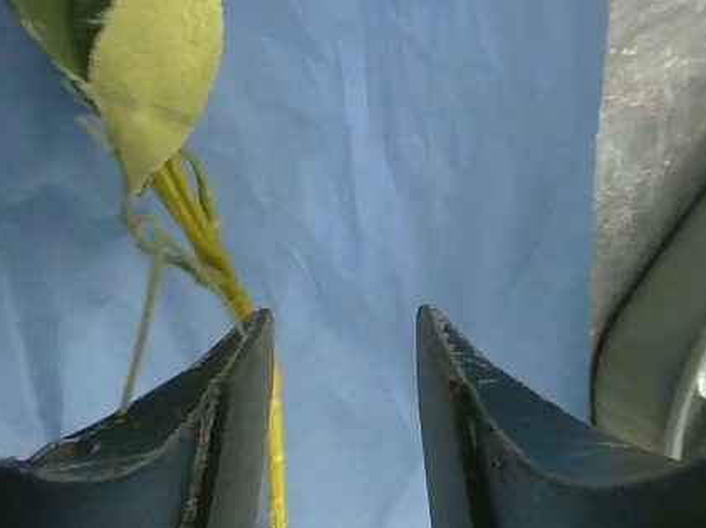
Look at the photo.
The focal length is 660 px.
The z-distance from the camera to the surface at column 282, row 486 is 0.236 meters.
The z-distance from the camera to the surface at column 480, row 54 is 0.248 meters.
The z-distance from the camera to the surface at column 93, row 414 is 0.179 meters.
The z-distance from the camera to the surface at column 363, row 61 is 0.209 meters.
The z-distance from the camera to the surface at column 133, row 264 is 0.175 meters.
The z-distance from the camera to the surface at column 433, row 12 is 0.225 meters.
